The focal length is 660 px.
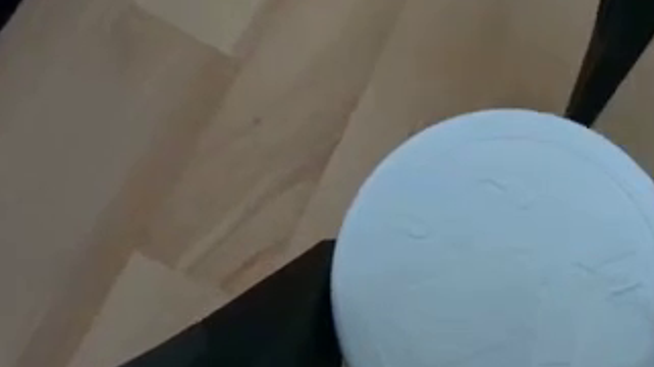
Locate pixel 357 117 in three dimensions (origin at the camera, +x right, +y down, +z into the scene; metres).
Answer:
(0.013, -0.027, 0.268)

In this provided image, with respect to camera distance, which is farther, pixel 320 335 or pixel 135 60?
pixel 135 60

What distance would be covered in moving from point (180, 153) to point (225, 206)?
2.5cm

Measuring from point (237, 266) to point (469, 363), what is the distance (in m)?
0.175

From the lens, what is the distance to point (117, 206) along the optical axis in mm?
245

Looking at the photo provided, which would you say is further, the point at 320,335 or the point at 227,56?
the point at 227,56

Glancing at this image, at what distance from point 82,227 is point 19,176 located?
0.026m

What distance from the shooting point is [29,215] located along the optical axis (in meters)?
0.240

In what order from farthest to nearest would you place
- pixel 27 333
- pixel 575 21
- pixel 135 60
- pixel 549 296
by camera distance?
pixel 575 21 > pixel 135 60 > pixel 27 333 > pixel 549 296

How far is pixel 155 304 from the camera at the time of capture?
0.796 feet

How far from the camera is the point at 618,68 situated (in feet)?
0.687

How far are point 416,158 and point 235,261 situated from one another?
16.8cm

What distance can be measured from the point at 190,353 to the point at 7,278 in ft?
0.618

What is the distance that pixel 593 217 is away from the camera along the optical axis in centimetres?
8.4

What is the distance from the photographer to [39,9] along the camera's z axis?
25.1 centimetres

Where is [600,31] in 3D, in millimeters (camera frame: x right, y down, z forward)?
(93, -52, 212)

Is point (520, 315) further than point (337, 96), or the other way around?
point (337, 96)

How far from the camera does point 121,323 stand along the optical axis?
0.786 feet

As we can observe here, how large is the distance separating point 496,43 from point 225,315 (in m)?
0.238

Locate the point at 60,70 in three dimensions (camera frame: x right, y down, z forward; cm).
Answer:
(-9.2, -4.0, 24.9)

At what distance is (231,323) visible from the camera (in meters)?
0.076

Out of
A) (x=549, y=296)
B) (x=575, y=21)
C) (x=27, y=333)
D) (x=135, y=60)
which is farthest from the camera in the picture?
(x=575, y=21)

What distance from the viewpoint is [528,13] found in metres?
0.293
